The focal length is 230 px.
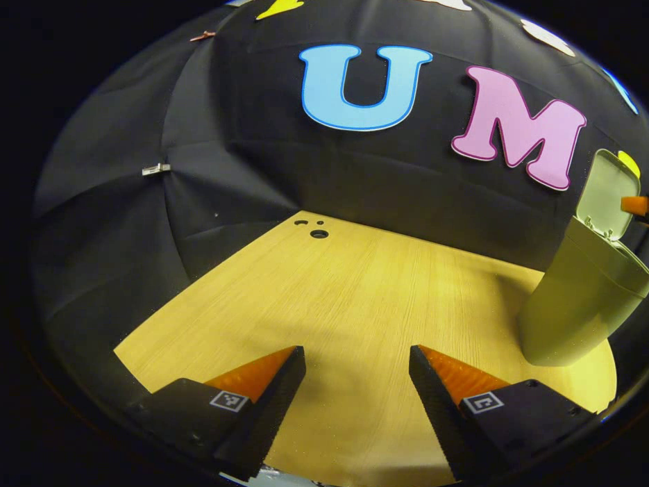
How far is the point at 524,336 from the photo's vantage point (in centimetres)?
26.9

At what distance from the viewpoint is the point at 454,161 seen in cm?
44.4

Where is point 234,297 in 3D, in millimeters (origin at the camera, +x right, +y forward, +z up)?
(-180, 404, -118)

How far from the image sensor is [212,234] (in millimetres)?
762

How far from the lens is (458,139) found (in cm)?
40.3

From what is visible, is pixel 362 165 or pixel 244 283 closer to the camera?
pixel 244 283

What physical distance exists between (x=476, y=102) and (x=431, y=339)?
0.596 meters

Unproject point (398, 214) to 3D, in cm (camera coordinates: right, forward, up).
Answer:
(21.2, 61.5, 9.8)

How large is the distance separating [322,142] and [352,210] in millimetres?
251

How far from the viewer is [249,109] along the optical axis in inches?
21.41

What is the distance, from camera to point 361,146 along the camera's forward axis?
0.521 metres

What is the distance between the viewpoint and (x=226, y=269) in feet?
1.581

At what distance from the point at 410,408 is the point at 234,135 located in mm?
888

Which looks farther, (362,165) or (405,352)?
(362,165)

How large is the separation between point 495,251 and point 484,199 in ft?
0.687

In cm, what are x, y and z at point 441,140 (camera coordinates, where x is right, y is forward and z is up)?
(26.8, 42.7, 28.6)

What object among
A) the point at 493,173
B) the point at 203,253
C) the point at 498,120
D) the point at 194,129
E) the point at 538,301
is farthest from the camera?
the point at 203,253

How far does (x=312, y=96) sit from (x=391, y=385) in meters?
0.715

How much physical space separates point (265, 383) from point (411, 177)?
0.573m

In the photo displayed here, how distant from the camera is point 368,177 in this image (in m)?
0.573

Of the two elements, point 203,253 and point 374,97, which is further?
point 203,253

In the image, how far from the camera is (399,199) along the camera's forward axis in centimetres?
58.0

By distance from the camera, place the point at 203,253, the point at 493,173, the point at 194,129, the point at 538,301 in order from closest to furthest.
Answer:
the point at 538,301
the point at 493,173
the point at 194,129
the point at 203,253
